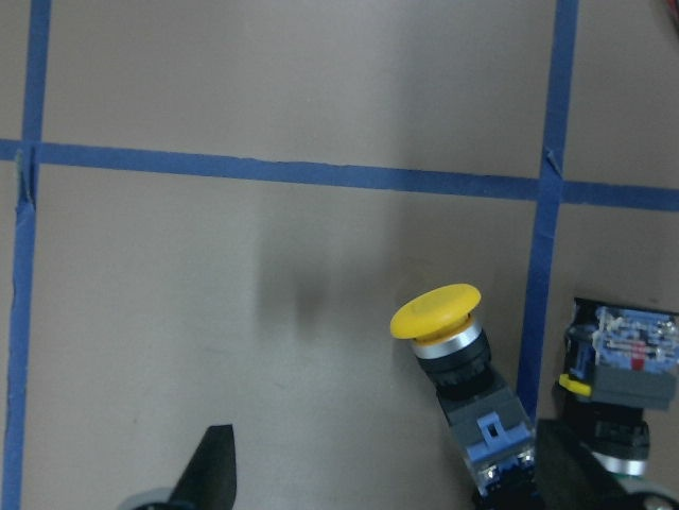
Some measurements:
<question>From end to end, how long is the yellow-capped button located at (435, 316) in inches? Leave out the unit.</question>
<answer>1.5</answer>
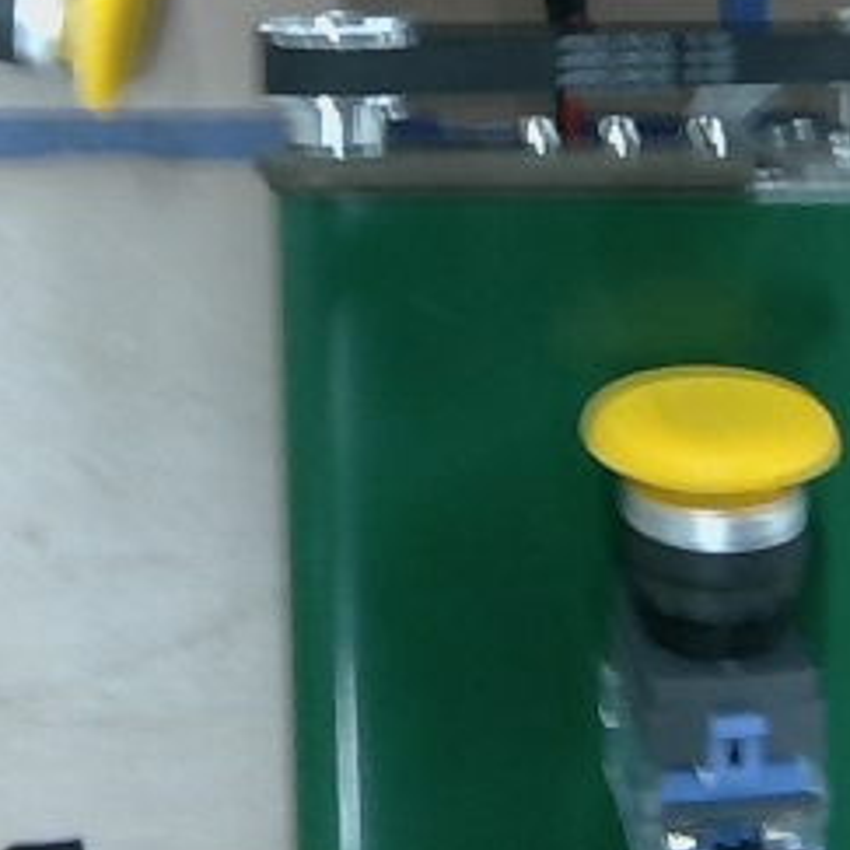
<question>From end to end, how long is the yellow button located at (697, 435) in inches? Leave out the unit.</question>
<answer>1.6</answer>
